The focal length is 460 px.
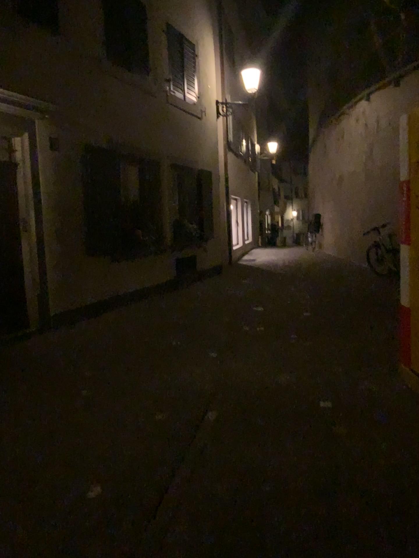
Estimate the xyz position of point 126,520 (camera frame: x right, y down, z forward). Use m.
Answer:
(-0.41, 1.24, 2.32)

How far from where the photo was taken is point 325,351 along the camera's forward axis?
4754 millimetres

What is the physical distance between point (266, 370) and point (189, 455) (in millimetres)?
1641

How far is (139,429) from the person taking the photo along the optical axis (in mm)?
3293

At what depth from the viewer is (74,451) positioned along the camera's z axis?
2971 mm

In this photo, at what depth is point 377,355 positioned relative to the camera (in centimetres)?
449

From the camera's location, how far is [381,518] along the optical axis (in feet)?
7.24

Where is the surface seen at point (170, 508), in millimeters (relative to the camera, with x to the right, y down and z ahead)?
(-200, 1228, 2424)

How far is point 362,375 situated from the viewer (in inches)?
162

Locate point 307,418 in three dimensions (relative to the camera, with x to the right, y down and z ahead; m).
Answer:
(0.72, 1.06, 3.38)

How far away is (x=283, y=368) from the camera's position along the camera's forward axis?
443 centimetres

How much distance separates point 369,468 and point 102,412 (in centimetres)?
195

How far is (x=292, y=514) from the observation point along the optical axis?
2.29 meters

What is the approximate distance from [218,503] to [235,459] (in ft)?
1.48

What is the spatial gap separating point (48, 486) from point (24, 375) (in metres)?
1.99

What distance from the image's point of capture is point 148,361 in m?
4.73
